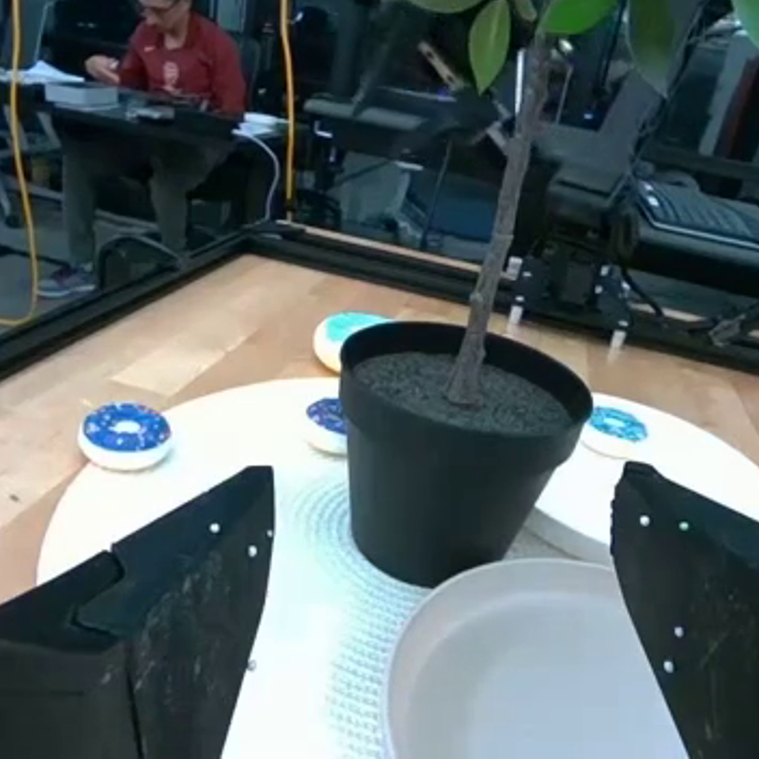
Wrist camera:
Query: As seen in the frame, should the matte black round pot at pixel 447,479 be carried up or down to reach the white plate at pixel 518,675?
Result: down
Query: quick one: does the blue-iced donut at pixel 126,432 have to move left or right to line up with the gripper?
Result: right
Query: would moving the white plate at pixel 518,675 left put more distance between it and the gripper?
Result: nope
